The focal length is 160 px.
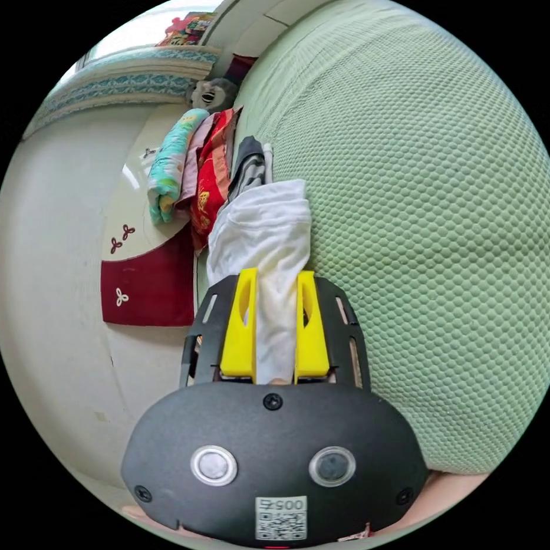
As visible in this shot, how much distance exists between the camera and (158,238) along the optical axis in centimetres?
64.4

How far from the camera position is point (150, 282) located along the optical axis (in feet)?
1.999

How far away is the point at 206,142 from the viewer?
0.513 meters

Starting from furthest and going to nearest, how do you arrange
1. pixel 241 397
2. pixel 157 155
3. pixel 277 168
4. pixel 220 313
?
pixel 157 155, pixel 277 168, pixel 220 313, pixel 241 397

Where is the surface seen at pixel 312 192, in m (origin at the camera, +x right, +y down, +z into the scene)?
(0.040, -0.091, 0.165)

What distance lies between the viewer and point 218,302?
3.47 inches

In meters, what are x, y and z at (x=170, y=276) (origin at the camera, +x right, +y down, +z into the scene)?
(-0.476, 0.005, 0.660)

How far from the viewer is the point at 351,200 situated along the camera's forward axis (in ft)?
0.420

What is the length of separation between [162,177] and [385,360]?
68.8 centimetres

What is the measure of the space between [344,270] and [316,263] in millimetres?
34

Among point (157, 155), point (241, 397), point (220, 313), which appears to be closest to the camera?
point (241, 397)

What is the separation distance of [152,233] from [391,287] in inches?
34.22

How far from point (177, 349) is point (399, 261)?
857 mm

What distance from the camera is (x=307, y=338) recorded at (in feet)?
0.231

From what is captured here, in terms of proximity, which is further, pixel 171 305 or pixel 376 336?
pixel 171 305

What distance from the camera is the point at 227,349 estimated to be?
6.6 cm

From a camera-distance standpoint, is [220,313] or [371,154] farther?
[371,154]

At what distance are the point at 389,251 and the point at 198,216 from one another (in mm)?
620

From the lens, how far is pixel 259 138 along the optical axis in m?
0.298

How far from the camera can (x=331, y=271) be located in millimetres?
153

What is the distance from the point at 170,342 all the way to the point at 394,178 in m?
0.885

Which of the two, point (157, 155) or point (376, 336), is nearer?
point (376, 336)

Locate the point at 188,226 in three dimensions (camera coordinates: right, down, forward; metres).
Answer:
(-0.421, -0.238, 0.721)
